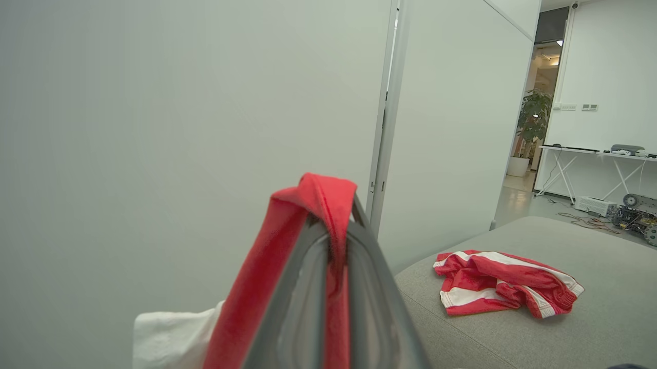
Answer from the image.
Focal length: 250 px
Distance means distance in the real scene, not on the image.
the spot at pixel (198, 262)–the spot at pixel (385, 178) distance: 59.5 cm.
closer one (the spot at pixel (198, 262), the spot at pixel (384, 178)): The spot at pixel (198, 262).
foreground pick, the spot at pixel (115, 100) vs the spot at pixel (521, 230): The spot at pixel (115, 100).
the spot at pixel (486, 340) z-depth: 41.5 cm.
